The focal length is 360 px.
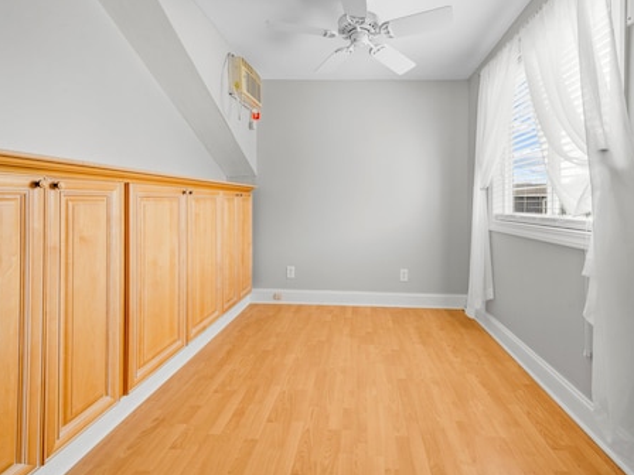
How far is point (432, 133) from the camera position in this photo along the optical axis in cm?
348

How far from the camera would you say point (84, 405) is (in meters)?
1.55

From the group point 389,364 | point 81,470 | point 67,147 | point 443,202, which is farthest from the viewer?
point 443,202

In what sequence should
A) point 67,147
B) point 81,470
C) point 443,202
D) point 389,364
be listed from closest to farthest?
1. point 81,470
2. point 67,147
3. point 389,364
4. point 443,202

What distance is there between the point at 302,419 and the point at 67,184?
1.40 metres

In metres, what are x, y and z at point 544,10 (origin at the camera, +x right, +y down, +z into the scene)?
(1.28, -1.28, 1.82)

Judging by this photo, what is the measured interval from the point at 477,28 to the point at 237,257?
2.64 meters

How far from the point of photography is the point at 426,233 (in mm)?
3579

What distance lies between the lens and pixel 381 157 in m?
3.58

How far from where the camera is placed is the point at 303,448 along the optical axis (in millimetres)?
1565

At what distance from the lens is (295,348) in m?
2.63

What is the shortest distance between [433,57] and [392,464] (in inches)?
117

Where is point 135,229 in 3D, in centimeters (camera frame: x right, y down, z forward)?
(-84, -4, 180)

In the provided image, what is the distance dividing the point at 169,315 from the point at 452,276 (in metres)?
2.63

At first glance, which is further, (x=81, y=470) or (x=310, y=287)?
(x=310, y=287)

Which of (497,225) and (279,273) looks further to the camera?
(279,273)

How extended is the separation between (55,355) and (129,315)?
0.42 m

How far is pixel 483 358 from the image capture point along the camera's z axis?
2360 mm

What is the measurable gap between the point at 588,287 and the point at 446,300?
6.71 ft

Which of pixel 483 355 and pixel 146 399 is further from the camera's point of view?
pixel 483 355

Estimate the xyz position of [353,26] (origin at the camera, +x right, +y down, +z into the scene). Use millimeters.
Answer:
(233, -1323, 2147)

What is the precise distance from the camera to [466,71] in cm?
320

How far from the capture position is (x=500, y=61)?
2.47 meters
